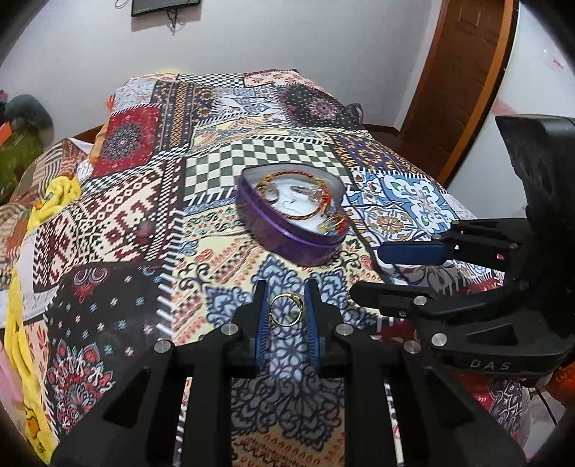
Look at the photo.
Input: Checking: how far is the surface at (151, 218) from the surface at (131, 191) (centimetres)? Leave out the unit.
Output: 5
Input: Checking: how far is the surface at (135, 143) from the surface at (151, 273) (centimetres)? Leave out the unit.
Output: 43
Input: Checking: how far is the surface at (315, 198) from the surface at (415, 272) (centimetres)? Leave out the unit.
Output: 11
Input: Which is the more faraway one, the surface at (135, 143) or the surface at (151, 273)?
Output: surface at (135, 143)
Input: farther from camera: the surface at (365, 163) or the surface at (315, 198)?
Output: surface at (365, 163)
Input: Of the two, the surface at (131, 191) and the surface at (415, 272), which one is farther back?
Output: surface at (131, 191)
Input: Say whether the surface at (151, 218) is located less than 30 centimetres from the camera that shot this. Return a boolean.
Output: True
